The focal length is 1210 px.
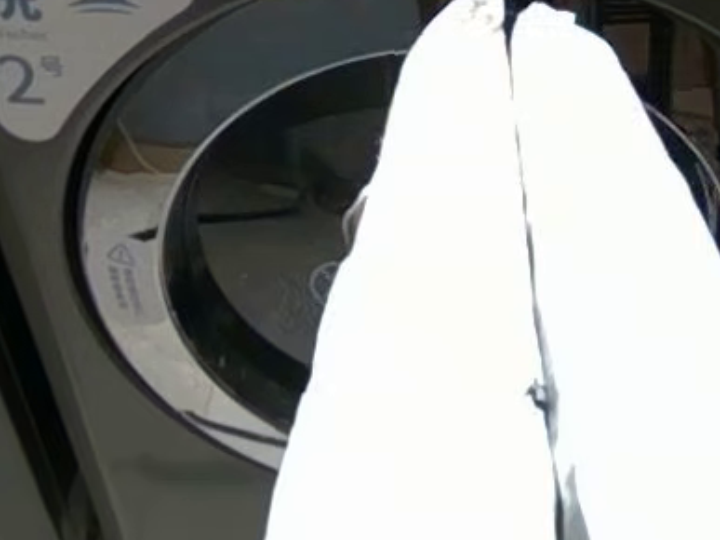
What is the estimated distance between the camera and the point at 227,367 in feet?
3.254

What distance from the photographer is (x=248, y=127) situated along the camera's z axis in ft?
2.673

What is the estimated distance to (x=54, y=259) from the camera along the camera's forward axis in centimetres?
91.8

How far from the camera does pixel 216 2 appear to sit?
72.3cm

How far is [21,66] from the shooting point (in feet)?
2.544

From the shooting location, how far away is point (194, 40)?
2.468ft
